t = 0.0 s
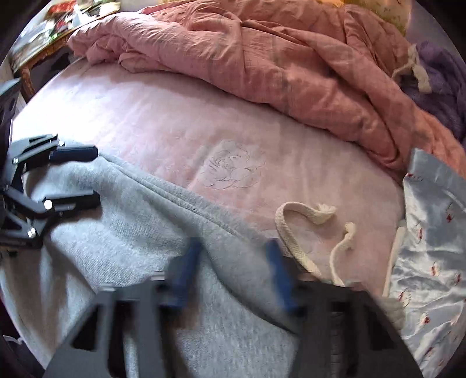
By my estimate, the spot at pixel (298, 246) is 134 mm from the camera.
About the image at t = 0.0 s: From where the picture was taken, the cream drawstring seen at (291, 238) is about 138 mm away.
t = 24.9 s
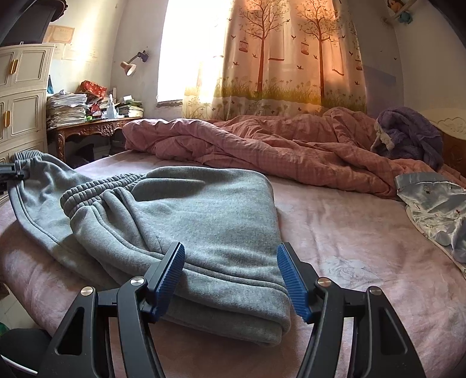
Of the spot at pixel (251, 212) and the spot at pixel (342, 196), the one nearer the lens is the spot at pixel (251, 212).
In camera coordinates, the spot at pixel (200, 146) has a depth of 625 mm.
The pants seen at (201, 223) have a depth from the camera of 183 mm.
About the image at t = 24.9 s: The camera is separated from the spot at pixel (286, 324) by 94 mm.
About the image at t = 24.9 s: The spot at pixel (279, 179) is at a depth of 513 mm.
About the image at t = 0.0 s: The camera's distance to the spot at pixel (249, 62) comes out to 192 mm.
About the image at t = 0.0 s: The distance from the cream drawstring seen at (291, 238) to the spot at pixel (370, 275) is 106 mm.
